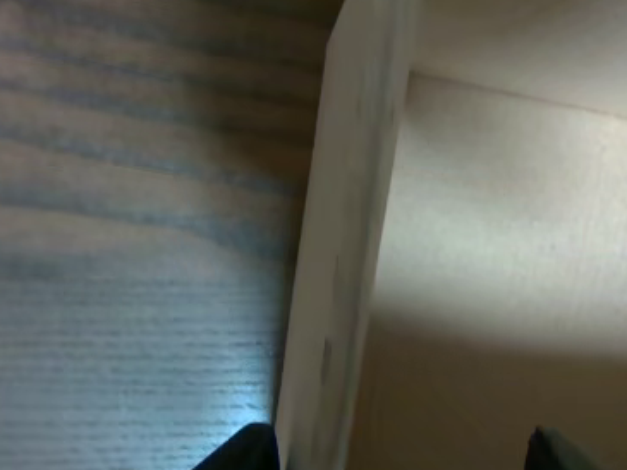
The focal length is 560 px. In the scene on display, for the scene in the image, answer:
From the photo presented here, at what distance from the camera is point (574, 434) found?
17.7cm

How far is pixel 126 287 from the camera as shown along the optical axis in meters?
0.165

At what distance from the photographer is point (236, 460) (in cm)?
7.9

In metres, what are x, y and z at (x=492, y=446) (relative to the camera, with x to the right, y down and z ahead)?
(0.059, 0.071, 0.176)

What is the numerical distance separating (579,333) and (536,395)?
0.025 metres

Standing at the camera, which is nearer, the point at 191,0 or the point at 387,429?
the point at 191,0

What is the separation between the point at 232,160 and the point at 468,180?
0.068 meters

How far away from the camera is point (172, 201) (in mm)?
161

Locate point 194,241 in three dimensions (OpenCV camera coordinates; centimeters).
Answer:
(-3.2, 0.2, 16.4)

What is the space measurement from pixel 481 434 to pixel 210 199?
0.372 ft

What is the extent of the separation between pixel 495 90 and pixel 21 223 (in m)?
0.134

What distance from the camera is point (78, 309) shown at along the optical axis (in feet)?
0.542

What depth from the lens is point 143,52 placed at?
0.507 ft

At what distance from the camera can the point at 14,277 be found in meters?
0.163

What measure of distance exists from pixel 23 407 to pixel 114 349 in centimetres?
3.0

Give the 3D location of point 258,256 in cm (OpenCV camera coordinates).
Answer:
(-1.5, 0.6, 16.5)

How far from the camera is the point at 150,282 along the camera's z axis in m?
0.165

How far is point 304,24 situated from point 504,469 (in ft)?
0.503

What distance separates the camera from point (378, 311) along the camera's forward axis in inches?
6.57
